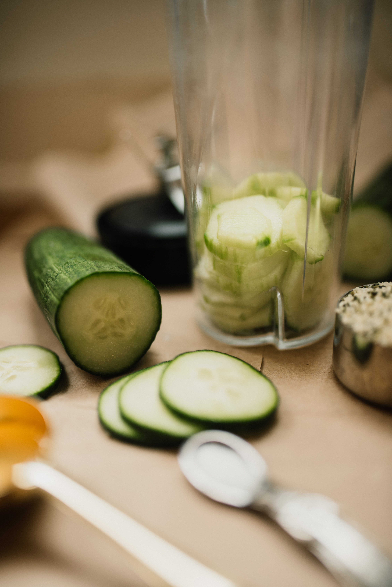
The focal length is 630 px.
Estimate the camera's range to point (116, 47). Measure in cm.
Estimated at 48.7 centimetres.
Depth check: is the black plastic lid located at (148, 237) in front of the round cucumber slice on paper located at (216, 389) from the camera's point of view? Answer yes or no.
no
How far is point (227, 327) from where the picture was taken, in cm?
29.4 centimetres, roughly.
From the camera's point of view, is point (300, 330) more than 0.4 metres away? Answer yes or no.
no
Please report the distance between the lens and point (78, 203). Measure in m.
Roughly 0.443 metres.
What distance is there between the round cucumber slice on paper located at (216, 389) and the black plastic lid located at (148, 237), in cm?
Somewhere around 13.0 centimetres.
